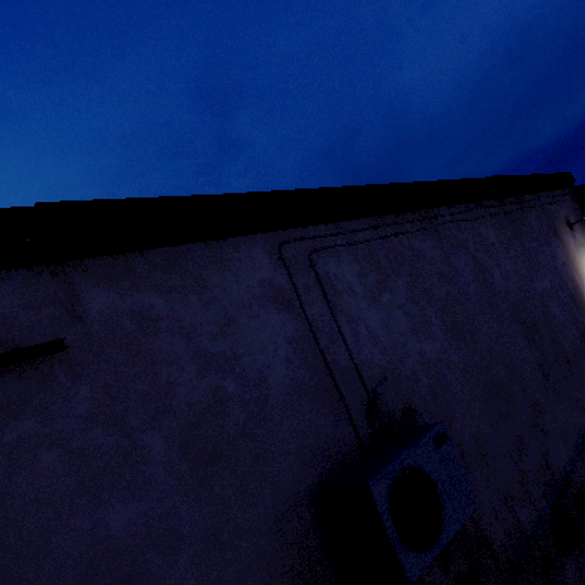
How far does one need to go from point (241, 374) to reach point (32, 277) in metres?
1.12

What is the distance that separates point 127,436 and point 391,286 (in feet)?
7.43

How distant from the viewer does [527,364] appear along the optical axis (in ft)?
15.1

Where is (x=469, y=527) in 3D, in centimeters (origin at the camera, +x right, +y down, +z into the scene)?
(125, 165, 330)

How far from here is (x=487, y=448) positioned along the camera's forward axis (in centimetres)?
374

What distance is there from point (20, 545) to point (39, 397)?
21.6 inches

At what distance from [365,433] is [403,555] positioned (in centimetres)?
82

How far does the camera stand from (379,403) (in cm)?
324

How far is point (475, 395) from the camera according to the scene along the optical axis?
3.90m

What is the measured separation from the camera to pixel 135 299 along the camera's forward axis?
253 cm

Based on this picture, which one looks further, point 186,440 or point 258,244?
point 258,244

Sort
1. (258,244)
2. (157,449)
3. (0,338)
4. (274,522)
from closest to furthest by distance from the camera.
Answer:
(0,338) < (157,449) < (274,522) < (258,244)

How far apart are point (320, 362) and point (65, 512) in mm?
1564

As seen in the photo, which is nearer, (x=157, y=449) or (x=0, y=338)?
(x=0, y=338)

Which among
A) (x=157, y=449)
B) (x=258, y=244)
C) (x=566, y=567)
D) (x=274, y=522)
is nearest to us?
(x=157, y=449)

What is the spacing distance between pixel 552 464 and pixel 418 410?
5.92ft

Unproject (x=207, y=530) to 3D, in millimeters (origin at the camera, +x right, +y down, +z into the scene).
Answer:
(-386, 1110, 2317)

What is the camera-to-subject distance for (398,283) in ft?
12.7

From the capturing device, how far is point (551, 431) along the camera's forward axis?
173 inches

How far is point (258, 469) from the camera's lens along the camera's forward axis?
8.43ft

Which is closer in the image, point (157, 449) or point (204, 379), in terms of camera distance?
point (157, 449)

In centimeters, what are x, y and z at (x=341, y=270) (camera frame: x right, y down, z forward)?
(38, -16, 352)

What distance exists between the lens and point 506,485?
12.2 feet
